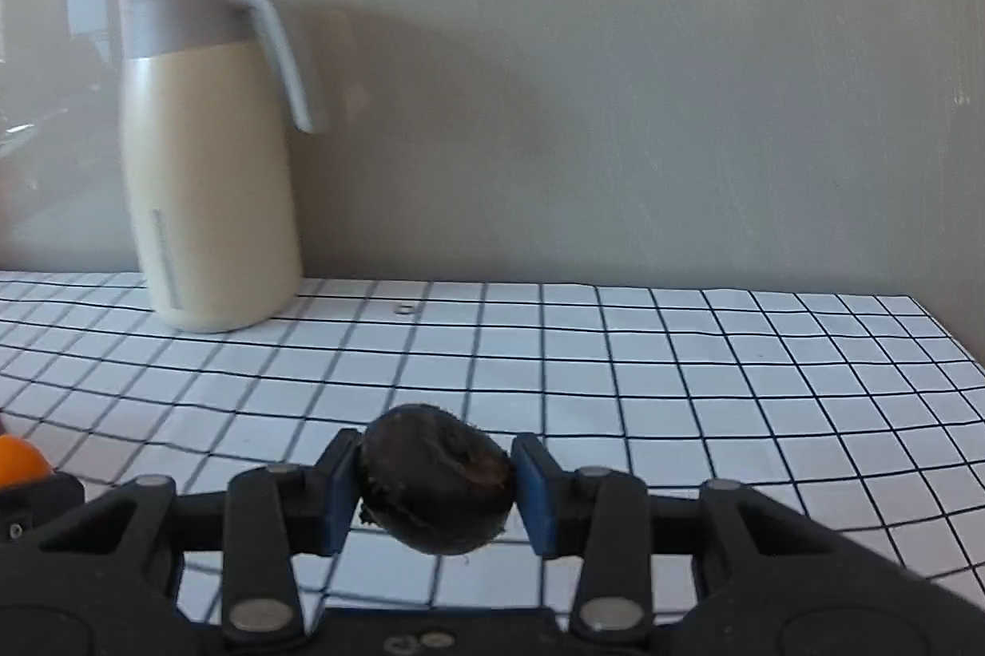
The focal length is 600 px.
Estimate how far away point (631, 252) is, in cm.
49.9
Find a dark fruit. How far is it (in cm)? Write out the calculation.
Pixel: (437, 484)
Edges: (363, 441), (504, 522)
Span in pixels = √((504 - 363)² + (522 - 441)²) = 163 px
Physical span ≈ 3.5 cm
Distance from the camera = focal length · physical span / span in pixels = 600 · 3.5 / 163 = 12.9 cm
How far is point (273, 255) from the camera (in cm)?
44.4
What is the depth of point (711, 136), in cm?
44.6
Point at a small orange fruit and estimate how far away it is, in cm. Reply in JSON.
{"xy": [6, 459], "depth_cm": 15.6}
